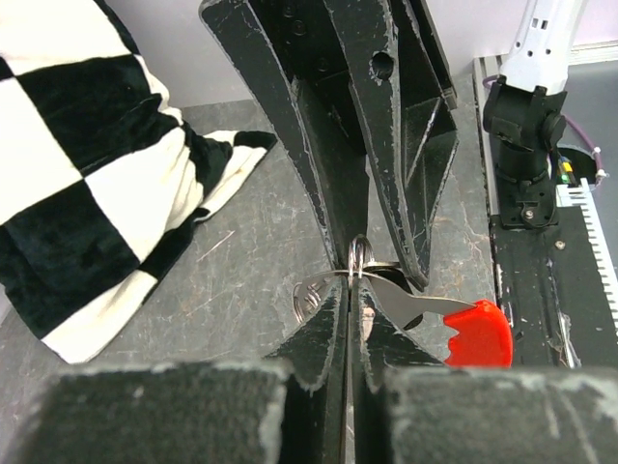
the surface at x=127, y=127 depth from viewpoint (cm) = 58.7
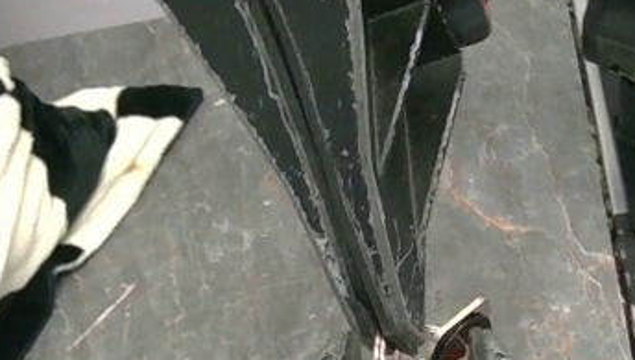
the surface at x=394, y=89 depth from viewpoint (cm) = 18.0
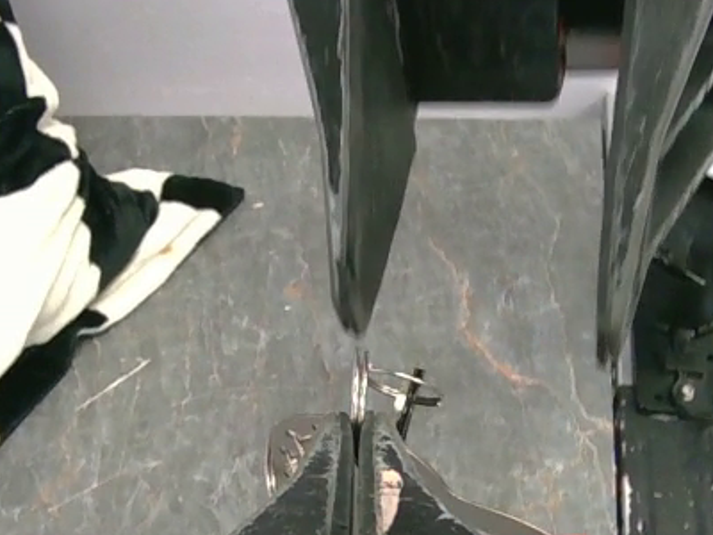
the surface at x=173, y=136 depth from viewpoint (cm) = 86.3
